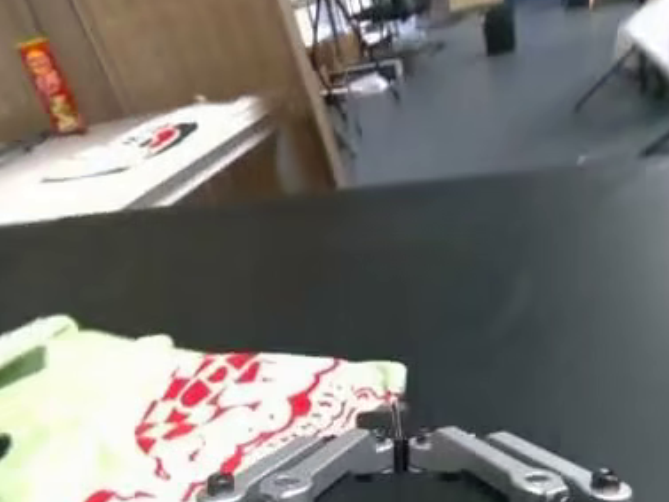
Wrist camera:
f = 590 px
When the surface at (574, 279) and the surface at (275, 100) are compared by camera distance, the farther is the surface at (275, 100).
Looking through the camera, the surface at (277, 430) is about 254 millimetres away.
The surface at (339, 101) has a depth from the camera of 4648 millimetres.
Taking depth into account, the surface at (277, 430) and the surface at (233, 7) are 1304 millimetres apart.
Of the surface at (233, 7) and the surface at (425, 288), the lower depth value goes to the surface at (425, 288).
In the real scene, the surface at (574, 279) and the surface at (233, 226) are separated by 315 millimetres, point to point.
